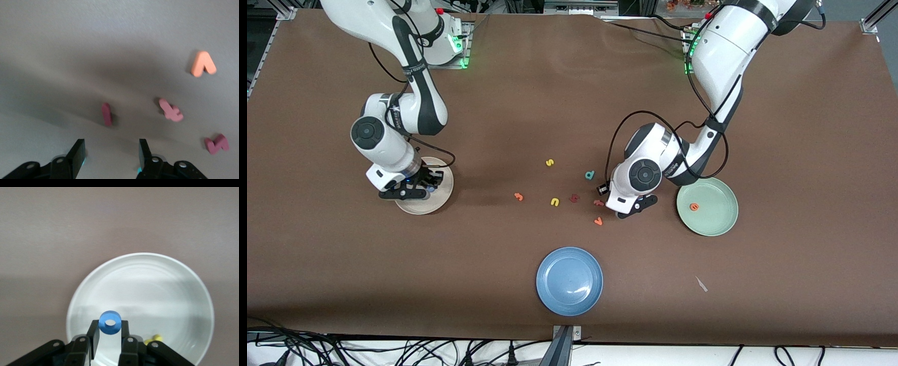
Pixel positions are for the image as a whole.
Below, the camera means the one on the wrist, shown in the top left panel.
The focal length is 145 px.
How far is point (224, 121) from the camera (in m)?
0.180
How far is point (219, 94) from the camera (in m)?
0.167
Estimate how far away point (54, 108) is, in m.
0.179
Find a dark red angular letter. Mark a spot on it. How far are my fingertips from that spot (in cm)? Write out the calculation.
Where the fingertips would meet: at (111, 145), depth ≈ 16.4 cm
Dark red angular letter: at (216, 143), depth ≈ 18.5 cm
Forward = object depth − fingertip depth = 18.5 − 16.4 = 2.1 cm
Right of the fingertips ≈ 13.5 cm
Down from the fingertips ≈ 0.6 cm
Distance = √(forward² + right² + down²) = √(2.1² + 13.5² + 0.6²) = 13.7 cm
